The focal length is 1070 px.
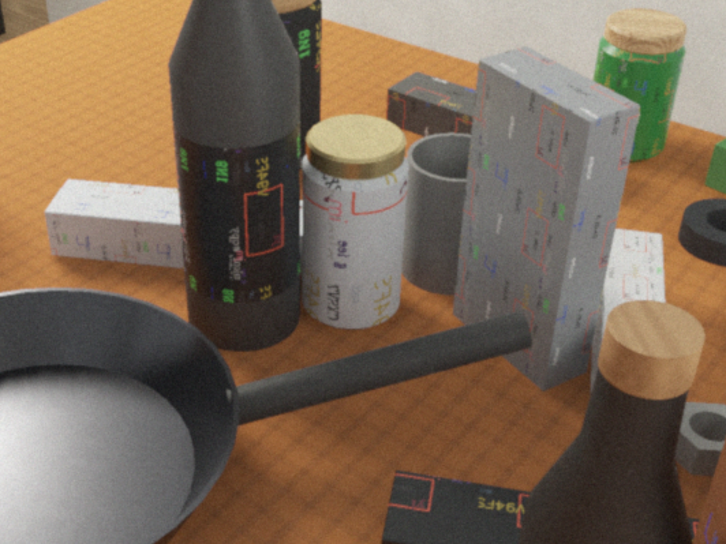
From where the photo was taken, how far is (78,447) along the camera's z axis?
2.002ft

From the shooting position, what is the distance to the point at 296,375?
1.963ft

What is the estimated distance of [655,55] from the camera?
85.3cm

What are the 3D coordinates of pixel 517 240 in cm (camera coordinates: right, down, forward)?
(9.1, -1.9, 64.6)

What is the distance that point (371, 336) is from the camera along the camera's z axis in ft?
2.33

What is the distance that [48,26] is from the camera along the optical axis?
1.12 m

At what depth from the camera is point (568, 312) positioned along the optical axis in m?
0.64

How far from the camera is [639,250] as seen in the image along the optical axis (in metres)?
0.72

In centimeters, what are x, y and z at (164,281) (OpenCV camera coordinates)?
(-14.1, 0.7, 75.2)

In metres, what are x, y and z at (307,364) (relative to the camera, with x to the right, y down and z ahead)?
(-0.035, 0.059, 0.685)

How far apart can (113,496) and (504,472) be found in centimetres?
21.9

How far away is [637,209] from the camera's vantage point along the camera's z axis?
2.789 ft

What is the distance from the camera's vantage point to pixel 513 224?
0.65 metres
